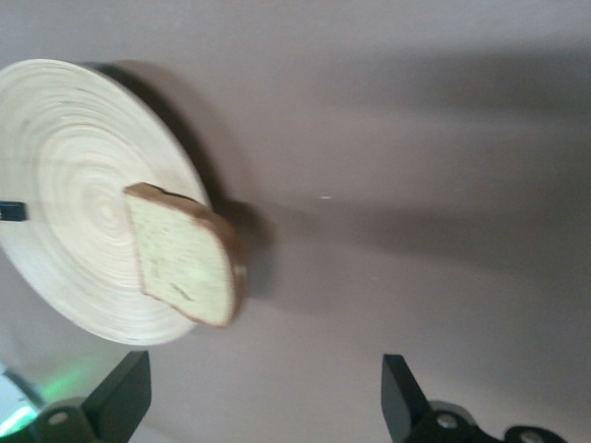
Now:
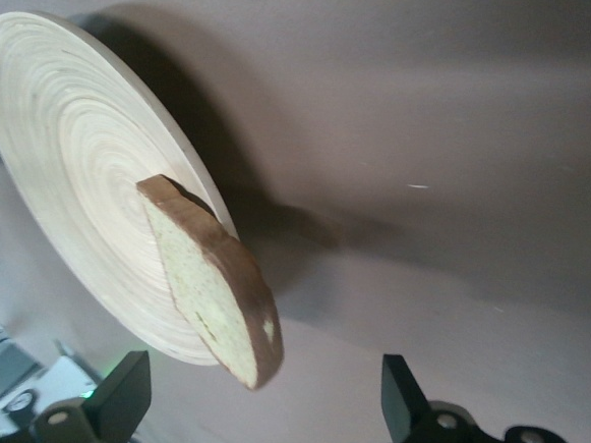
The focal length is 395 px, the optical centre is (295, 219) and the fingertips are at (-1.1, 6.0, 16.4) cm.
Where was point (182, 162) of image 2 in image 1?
[171, 167]
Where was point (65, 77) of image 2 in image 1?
[67, 108]
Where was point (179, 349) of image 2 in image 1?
[140, 336]
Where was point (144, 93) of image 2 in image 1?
[153, 116]
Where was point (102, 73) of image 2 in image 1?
[110, 105]
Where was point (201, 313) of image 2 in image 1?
[179, 280]
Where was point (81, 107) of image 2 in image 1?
[73, 131]
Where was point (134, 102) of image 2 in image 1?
[135, 125]
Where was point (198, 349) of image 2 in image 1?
[161, 330]
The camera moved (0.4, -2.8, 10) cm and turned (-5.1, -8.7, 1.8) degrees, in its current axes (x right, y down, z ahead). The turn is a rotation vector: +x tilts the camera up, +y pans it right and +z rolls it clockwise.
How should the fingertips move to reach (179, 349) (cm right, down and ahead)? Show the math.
Match in image 1: (140, 336)
Lens distortion: small
With the camera's turn undone = (140, 336) rotated by (5.1, 8.7, -1.8) degrees = (211, 298)
Disparity in y = 298 - 349 = -51 px
Pixels from centre = 298 - 219 = 79 px
Depth = (focal length * move down - pixels from centre * move ahead) / disparity = (395 * (-2.8) - 79 * 10) / (-51) = (-1106 - 790) / (-51) = -1896 / (-51) = 37.2 cm
Right of the camera = (x - centre x) * depth / focal length = (179 - 295) * 37.2 / 395 = -10.9 cm
Down from the camera = (y - centre y) * depth / focal length = (349 - 219) * 37.2 / 395 = 12.2 cm
From the fingertips = (right, down, depth) - fingertips = (-10.9, 12.2, 37.2) - (-1.1, 6.0, 16.4) = (-9.8, 6.2, 20.8) cm
Would the fingertips close on that exact spot? no
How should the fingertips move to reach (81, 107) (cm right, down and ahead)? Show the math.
Match in image 1: (73, 131)
Lens distortion: small
With the camera's turn undone = (73, 131) rotated by (5.1, 8.7, -1.8) degrees = (139, 107)
Disparity in x = 139 - 81 = 58 px
Pixels from centre = 139 - 295 = -156 px
Depth = (focal length * move right - pixels from centre * move ahead) / disparity = (395 * 0.4 - (-156) * 10) / 58 = (158 - (-1560)) / 58 = 1718 / 58 = 29.6 cm
Right of the camera = (x - centre x) * depth / focal length = (81 - 295) * 29.6 / 395 = -16.0 cm
Down from the camera = (y - centre y) * depth / focal length = (107 - 219) * 29.6 / 395 = -8.4 cm
From the fingertips = (right, down, depth) - fingertips = (-16.0, -8.4, 29.6) - (-1.1, 6.0, 16.4) = (-14.9, -14.4, 13.2) cm
Would the fingertips close on that exact spot? no
